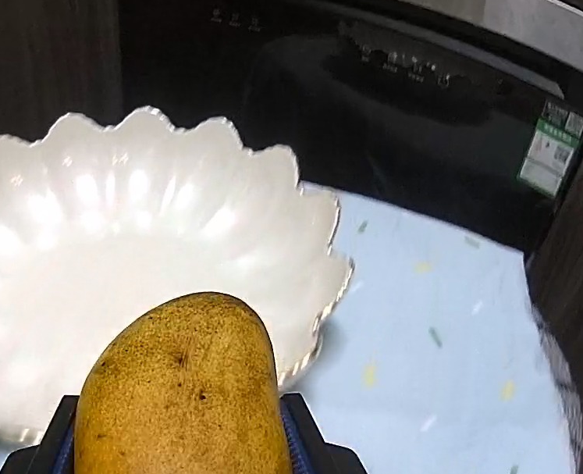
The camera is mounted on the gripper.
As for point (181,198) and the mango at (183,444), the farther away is point (181,198).
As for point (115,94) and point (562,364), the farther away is point (115,94).
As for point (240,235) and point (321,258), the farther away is point (240,235).
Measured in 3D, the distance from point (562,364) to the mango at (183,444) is 337 millimetres.
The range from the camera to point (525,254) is 463 millimetres.
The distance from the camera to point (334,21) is 455 millimetres.
